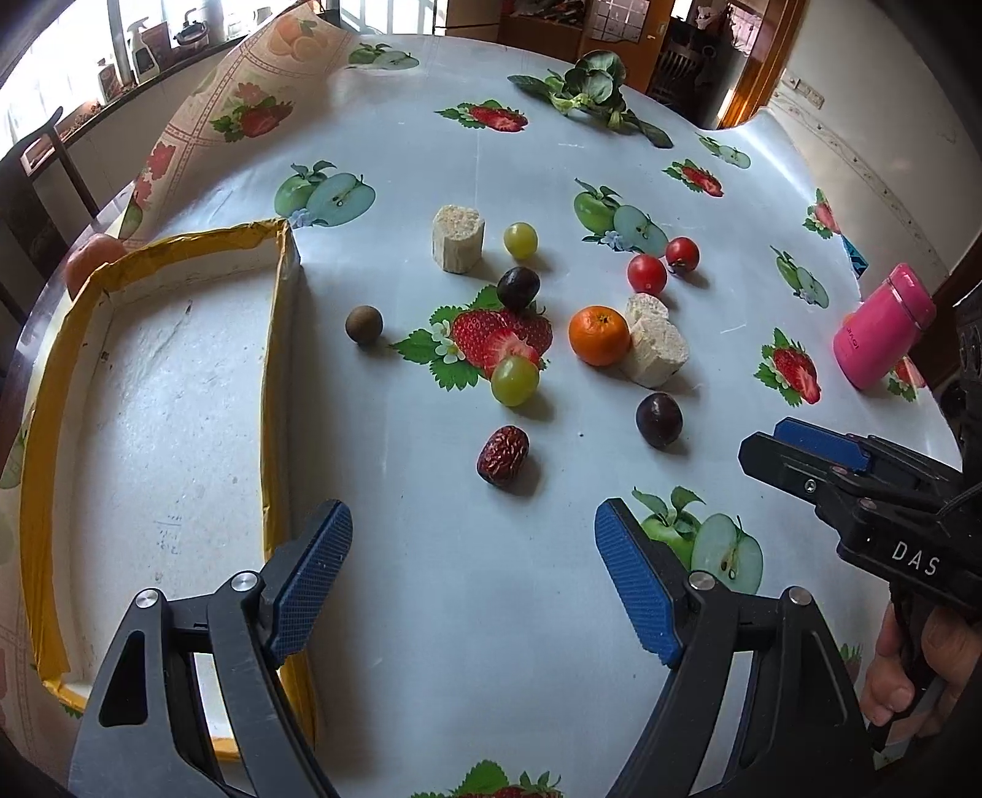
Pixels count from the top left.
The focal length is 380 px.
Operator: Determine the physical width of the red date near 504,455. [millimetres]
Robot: 20 mm.
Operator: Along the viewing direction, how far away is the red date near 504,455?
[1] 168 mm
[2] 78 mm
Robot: 1
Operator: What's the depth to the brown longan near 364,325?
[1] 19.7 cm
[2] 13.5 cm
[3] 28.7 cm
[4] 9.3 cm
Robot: 1
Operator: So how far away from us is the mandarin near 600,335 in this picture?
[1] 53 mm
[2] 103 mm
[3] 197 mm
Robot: 3
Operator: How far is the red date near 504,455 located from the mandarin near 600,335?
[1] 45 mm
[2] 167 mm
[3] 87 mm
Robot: 3
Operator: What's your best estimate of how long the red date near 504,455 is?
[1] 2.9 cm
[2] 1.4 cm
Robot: 1
